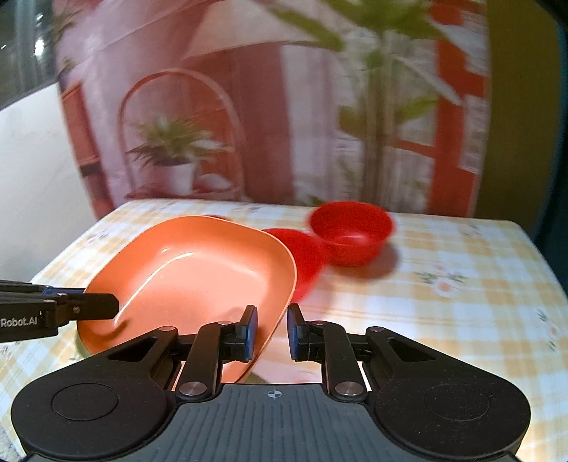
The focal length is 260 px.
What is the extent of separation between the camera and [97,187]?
0.82 m

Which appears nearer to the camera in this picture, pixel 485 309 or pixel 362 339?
pixel 362 339

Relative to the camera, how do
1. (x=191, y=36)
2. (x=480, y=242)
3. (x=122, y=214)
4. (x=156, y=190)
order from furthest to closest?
(x=156, y=190) > (x=122, y=214) > (x=191, y=36) > (x=480, y=242)

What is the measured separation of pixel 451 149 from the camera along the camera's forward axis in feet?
1.30

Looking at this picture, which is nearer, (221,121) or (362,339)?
(362,339)

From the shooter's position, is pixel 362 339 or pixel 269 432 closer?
pixel 269 432

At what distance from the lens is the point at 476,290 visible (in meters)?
0.26

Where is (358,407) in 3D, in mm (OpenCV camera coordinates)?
(20, 36, 50)

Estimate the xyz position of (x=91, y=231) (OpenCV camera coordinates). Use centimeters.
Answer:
(-43.1, -4.3, 53.0)

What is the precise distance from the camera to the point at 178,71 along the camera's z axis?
489 millimetres

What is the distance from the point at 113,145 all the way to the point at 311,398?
2.920ft

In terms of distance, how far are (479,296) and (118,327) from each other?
1.246 ft

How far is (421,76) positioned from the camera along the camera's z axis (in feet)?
1.13

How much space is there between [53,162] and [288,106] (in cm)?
102.7

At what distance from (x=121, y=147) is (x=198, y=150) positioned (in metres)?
0.30

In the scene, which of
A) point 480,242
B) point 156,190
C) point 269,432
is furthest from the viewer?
point 156,190

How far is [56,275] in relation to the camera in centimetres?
39.1

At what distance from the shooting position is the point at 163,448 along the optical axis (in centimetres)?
3.7

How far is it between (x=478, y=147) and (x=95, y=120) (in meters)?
1.03

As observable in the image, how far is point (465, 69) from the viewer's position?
29.4 centimetres

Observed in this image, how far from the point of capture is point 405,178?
0.47m

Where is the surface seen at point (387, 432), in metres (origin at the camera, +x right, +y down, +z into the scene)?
(0.024, 0.038, 0.042)

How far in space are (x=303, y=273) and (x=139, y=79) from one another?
0.64 m
